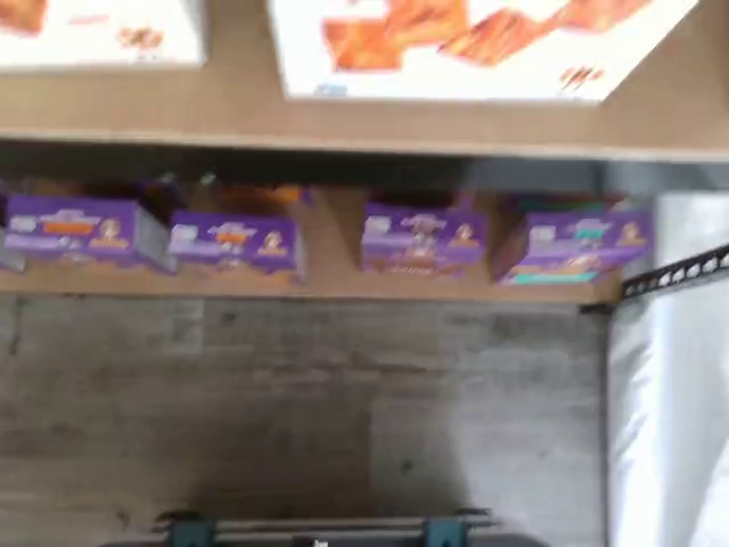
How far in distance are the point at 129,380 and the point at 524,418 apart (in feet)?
1.89

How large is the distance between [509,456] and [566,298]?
243 mm

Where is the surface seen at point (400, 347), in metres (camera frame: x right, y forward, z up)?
(0.039, 1.012, -0.090)

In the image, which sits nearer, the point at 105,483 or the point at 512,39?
the point at 512,39

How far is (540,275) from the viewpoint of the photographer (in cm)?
87.6

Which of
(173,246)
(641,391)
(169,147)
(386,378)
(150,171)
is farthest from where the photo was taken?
(386,378)

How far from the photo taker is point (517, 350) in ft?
3.33

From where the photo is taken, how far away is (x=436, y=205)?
2.950 ft

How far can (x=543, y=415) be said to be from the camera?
3.290ft

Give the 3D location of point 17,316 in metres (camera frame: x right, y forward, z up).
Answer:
(-0.520, 1.009, -0.044)

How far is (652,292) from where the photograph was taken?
2.761ft

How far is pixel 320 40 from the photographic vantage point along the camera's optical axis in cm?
25.3

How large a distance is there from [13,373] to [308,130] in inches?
34.38

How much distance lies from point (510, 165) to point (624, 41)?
0.287ft

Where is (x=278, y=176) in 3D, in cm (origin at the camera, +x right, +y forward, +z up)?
(-4.9, 35.1, 5.6)

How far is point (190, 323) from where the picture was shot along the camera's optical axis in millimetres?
1012

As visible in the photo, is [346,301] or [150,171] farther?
[346,301]

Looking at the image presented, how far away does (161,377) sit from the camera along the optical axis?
1.00 m

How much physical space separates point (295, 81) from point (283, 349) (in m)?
0.75

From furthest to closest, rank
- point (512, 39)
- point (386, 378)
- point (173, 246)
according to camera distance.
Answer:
point (386, 378), point (173, 246), point (512, 39)

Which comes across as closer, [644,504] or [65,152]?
[65,152]

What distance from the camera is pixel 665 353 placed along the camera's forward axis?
934mm

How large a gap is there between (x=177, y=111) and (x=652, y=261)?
80.2cm
